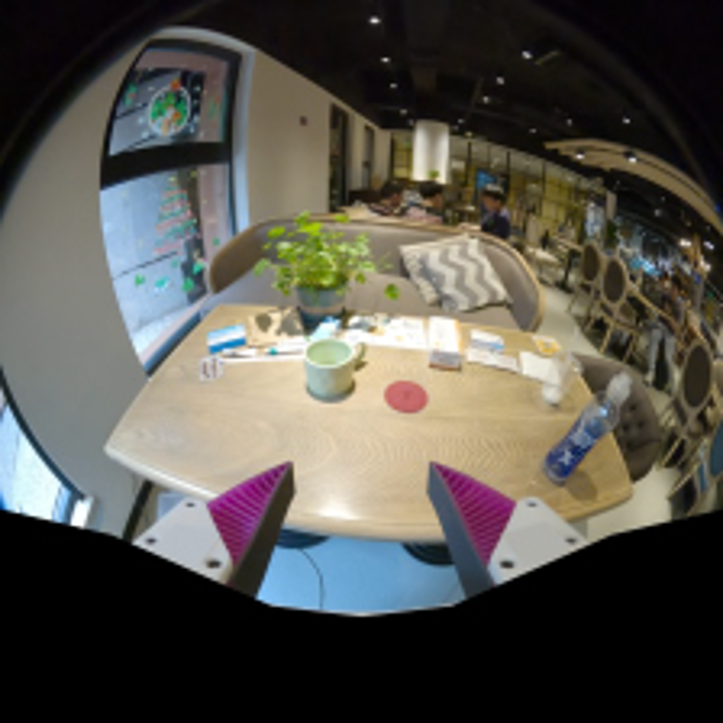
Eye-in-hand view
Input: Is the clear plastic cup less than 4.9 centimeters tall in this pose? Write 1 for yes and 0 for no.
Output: 0
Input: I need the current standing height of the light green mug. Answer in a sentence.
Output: As it sits, the light green mug is 7.9 centimeters tall.
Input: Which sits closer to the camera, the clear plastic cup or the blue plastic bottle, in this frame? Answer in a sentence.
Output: Out of the clear plastic cup and the blue plastic bottle, closest to the camera is the blue plastic bottle.
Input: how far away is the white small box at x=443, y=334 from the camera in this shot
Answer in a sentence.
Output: The white small box at x=443, y=334 has a depth from the camera of 67.8 centimeters.
